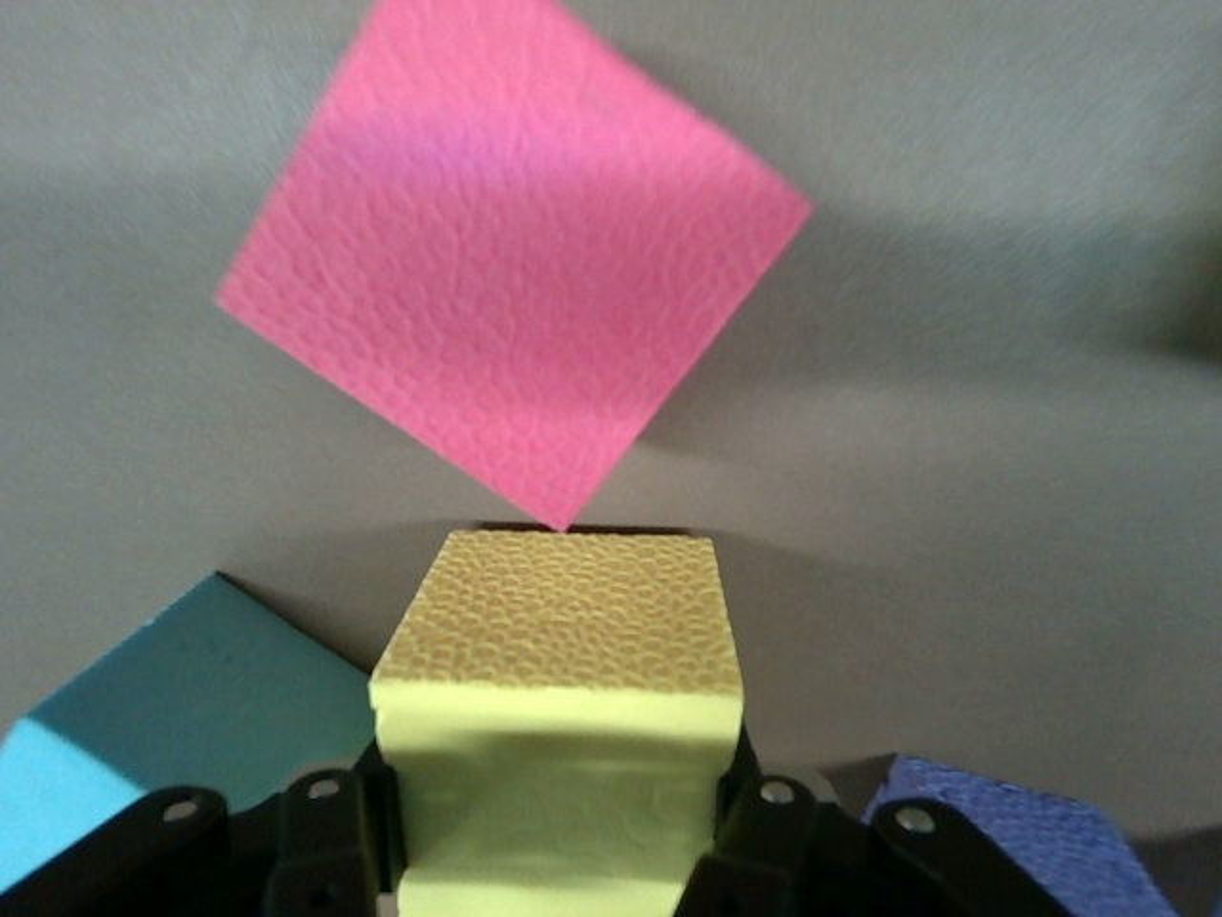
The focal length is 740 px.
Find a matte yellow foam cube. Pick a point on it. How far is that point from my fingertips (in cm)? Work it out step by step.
Where the fingertips would meet: at (570, 746), depth ≈ 16.4 cm
Matte yellow foam cube: at (558, 682), depth ≈ 12.2 cm
Forward = object depth - fingertip depth = 12.2 - 16.4 = -4.2 cm
Right of the fingertips ≈ 0.1 cm
Down from the fingertips ≈ -2.7 cm
Straight-line distance = √(forward² + right² + down²) = √((-4.2)² + 0.1² + (-2.7)²) = 5.0 cm
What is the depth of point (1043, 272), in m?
0.15
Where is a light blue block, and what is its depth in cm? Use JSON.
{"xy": [218, 698], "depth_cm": 15.8}
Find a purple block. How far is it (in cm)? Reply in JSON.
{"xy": [1072, 849], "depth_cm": 18.1}
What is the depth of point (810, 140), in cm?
14.7
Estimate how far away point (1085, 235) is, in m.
0.15
